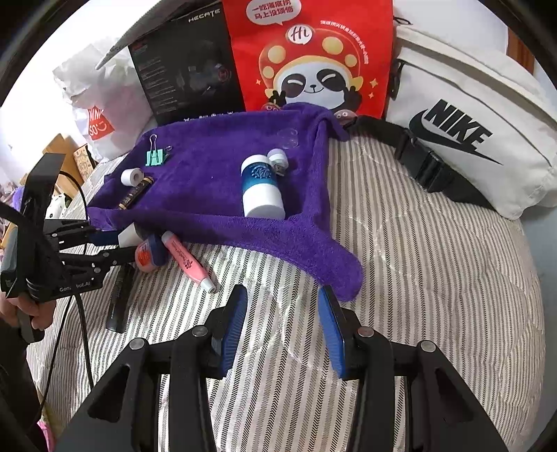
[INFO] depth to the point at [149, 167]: 301 millimeters
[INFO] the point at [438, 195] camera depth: 213 millimeters
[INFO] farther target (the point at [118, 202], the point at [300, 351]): The point at [118, 202]
